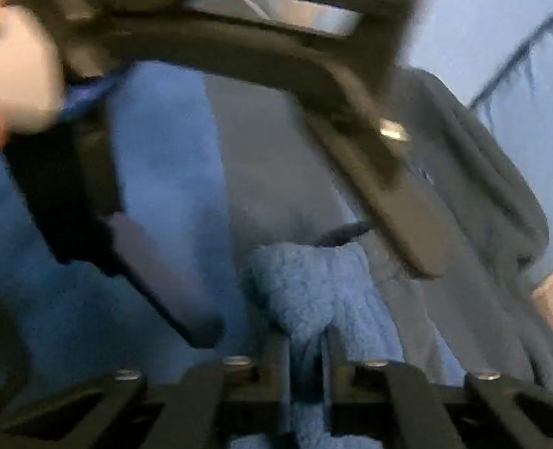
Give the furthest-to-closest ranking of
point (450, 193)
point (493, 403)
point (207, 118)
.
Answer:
point (450, 193), point (207, 118), point (493, 403)

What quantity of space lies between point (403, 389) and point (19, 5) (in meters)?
0.122

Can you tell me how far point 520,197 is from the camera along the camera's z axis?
0.381m

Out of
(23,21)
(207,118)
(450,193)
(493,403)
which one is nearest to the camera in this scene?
(493,403)

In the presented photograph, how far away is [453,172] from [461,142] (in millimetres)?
26

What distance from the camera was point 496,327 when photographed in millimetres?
344

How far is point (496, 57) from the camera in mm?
439

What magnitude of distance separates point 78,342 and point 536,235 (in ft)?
1.133

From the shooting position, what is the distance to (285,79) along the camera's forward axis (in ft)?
0.352

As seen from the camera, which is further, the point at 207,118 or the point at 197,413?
the point at 207,118

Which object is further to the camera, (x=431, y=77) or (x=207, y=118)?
(x=431, y=77)

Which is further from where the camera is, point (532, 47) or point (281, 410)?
point (532, 47)

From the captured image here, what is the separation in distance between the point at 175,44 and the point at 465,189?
33.3cm

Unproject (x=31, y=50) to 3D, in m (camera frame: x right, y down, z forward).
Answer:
(-0.058, -0.040, 0.106)

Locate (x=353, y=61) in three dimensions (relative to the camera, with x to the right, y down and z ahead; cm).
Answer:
(1.6, -3.4, 10.3)

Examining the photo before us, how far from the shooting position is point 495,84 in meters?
0.448

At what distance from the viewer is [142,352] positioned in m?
0.222

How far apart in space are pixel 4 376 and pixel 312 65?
17.1cm

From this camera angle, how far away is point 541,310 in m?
0.398

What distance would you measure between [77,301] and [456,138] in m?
0.316

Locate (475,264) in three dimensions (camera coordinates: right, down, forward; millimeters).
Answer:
(151, 31, 369)

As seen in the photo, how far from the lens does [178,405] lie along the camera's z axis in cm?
7.9

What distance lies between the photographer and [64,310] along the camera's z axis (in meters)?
0.213
